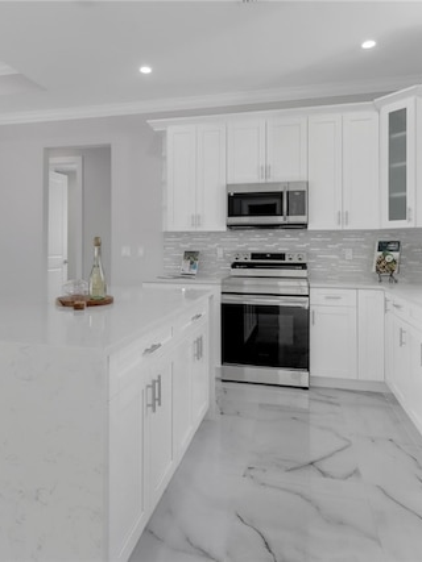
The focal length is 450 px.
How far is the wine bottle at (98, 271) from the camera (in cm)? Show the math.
Edge pixels: (98, 236), (97, 298)
Actual size ≈ 30.3 cm
Size in pixels = √((98 − 97)² + (298 − 236)²) = 62 px
Depth = focal length × actual size ÷ size in pixels = 450 × 30.3 ÷ 62 = 219.9 cm
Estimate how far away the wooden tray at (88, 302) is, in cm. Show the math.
Edge pixels: (55, 300), (113, 300)
Actual size ≈ 26.9 cm
Size in pixels = 113 − 55 = 58 px
Depth = focal length × actual size ÷ size in pixels = 450 × 26.9 ÷ 58 = 208.7 cm
